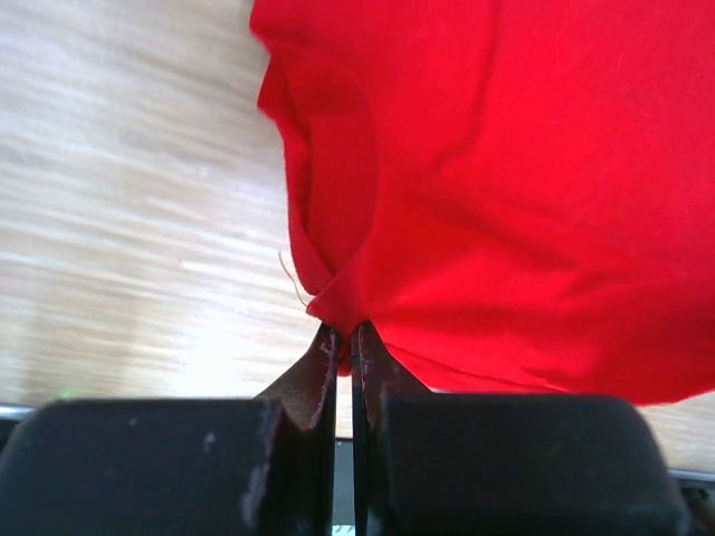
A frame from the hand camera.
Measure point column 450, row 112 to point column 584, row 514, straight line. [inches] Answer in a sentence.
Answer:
Taking depth into account, point column 450, row 112 and point column 584, row 514 are 8.0 in apart.
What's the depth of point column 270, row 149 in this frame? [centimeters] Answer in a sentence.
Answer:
The z-distance from the camera to point column 270, row 149 is 20.0 cm.
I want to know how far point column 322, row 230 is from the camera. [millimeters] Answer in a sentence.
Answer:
In this image, the depth of point column 322, row 230 is roughly 211 mm.
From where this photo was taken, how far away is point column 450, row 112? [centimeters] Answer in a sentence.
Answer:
The camera sees point column 450, row 112 at a depth of 20.8 cm.
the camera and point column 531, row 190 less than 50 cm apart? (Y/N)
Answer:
Y
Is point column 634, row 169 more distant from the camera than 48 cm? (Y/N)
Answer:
N
